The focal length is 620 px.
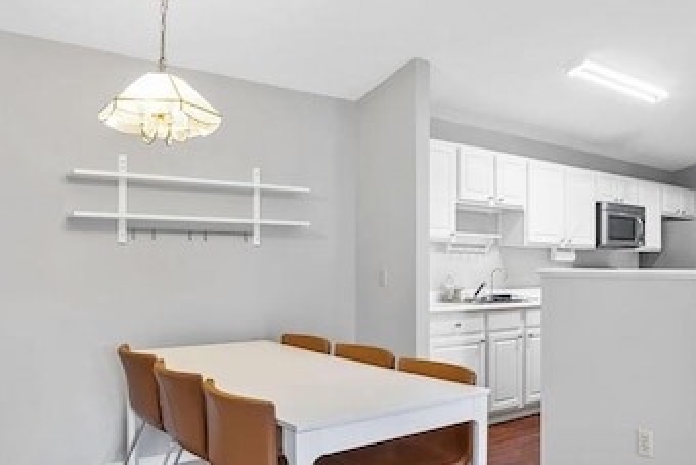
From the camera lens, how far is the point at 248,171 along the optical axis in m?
4.01

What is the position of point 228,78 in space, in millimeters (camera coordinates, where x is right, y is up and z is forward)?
(-706, 929, 3975)

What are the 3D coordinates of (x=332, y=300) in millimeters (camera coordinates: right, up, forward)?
(-87, -471, 4293)

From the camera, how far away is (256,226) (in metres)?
3.97

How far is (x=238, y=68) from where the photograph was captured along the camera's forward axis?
154 inches

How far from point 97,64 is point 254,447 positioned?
8.45 feet

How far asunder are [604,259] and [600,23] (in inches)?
119

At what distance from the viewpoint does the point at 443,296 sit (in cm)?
487

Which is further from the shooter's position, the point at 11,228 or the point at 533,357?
the point at 533,357

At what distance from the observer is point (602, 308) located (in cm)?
273

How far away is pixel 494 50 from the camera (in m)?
3.80

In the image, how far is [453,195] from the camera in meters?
4.55

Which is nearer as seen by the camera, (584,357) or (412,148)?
(584,357)

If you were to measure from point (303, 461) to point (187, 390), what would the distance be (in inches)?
25.2

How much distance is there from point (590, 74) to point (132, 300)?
3216mm

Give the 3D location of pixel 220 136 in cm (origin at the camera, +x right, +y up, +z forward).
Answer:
(-75, 57, 393)

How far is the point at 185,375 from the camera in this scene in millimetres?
2212

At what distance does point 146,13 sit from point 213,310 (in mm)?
1665

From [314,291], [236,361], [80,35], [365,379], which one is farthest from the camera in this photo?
[314,291]

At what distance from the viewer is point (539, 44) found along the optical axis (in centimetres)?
375

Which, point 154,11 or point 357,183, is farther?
point 357,183

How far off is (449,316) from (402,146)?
47.0 inches

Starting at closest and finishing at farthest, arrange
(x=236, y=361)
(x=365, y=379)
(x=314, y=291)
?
1. (x=365, y=379)
2. (x=236, y=361)
3. (x=314, y=291)
